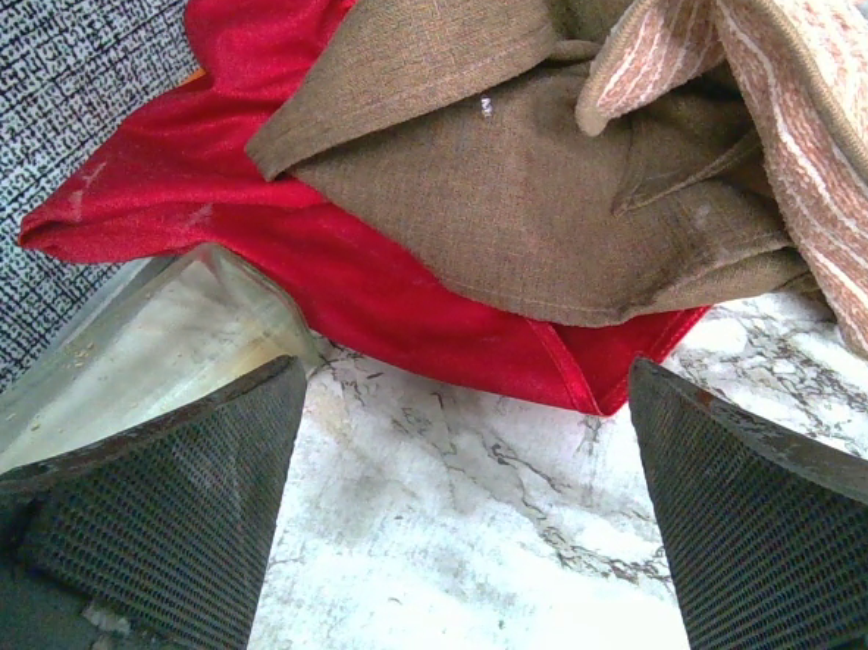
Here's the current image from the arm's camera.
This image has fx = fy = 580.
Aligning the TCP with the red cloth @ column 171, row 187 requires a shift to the left.
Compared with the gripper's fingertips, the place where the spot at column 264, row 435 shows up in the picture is lower.
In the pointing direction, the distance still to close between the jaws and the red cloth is 113 millimetres.
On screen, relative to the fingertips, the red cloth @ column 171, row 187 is higher.
